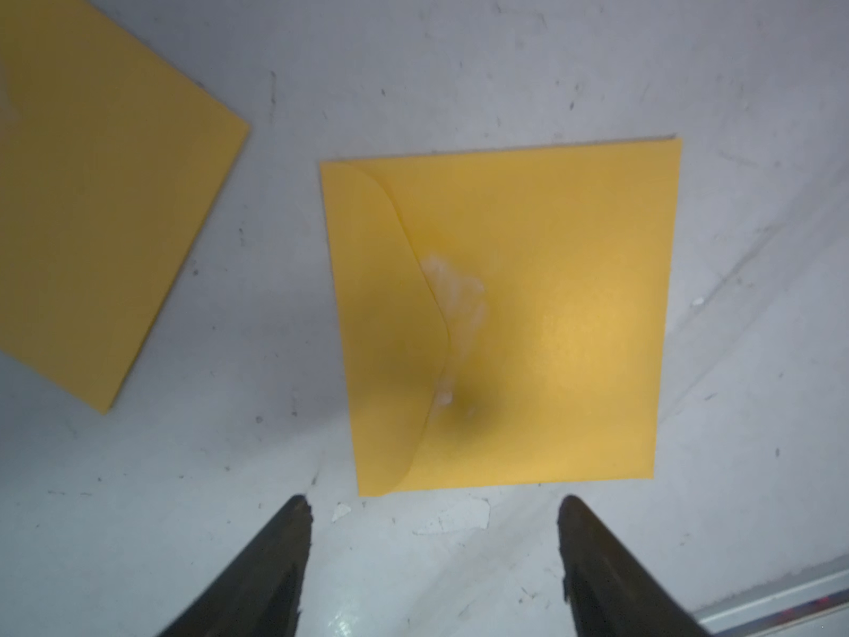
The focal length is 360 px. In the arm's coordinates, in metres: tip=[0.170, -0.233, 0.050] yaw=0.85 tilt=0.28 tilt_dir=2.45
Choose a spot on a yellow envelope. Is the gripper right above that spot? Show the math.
Yellow envelope: pixel (499, 320)
Spot straight below the gripper: (439, 440)
Offset right in the picture: about 0.021 m
Offset up in the picture: about 0.043 m
Picture right, in the arm's axes = (cos(yaw), sin(yaw)) = (cos(0.85), sin(0.85)) = (0.660, 0.751)
Picture up, in the arm's axes = (-sin(yaw), cos(yaw)) = (-0.751, 0.660)
Move = offset right * picture right + offset up * picture up = 0.021 * (0.660, 0.751) + 0.043 * (-0.751, 0.660) = (-0.018, 0.044) m
Target = tip + move = (0.170, -0.233) + (-0.018, 0.044) = (0.152, -0.189) m
Distance to move = sqrt((-0.018)^2 + 0.044^2) = 0.048 m
Lined up (within 0.02 m)? 0.048 >= 0.02, so no
